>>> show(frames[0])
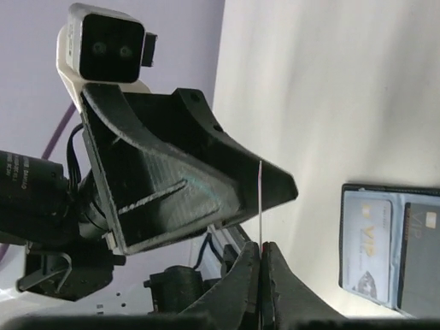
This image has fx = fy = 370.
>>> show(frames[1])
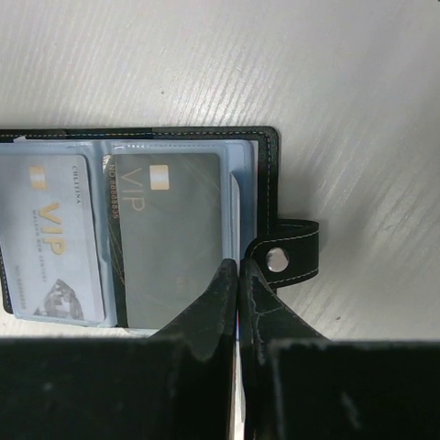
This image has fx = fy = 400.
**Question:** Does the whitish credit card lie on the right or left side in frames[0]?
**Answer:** right

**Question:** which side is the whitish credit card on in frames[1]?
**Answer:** left

